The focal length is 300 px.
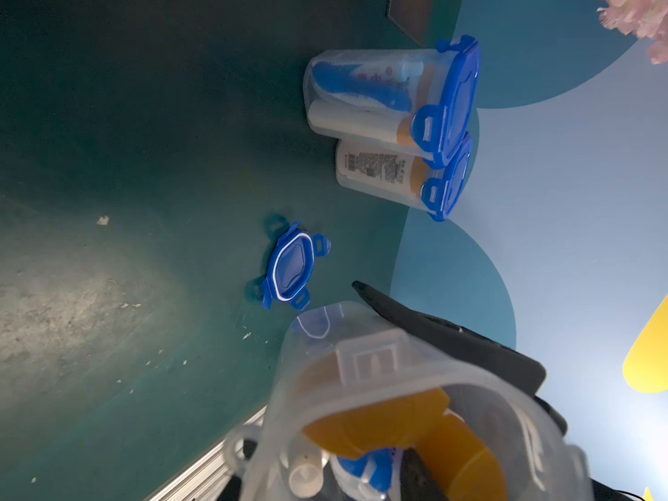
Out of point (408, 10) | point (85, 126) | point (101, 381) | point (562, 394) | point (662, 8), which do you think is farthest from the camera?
point (562, 394)

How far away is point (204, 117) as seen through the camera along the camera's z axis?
230 mm

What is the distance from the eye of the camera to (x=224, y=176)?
258mm

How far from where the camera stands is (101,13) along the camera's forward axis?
16.8cm

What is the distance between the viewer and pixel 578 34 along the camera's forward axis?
0.558m

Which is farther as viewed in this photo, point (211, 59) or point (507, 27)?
point (507, 27)

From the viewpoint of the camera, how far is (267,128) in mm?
284

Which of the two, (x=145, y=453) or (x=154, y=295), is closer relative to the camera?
(x=154, y=295)

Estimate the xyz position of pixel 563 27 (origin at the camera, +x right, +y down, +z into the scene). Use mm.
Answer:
(396, -356, 567)

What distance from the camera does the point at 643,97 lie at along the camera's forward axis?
526 millimetres

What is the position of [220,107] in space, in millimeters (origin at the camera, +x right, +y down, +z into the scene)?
(-85, -99, 239)

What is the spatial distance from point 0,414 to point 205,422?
0.186 metres

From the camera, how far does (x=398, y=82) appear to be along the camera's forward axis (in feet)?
0.887

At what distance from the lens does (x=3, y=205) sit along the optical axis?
0.498ft

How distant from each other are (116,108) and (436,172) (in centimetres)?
27.3

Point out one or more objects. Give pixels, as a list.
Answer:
- blue-and-white toothbrush [368, 468]
- thin white tube [304, 476]

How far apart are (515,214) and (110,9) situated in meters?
0.681

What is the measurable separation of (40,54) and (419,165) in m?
0.294
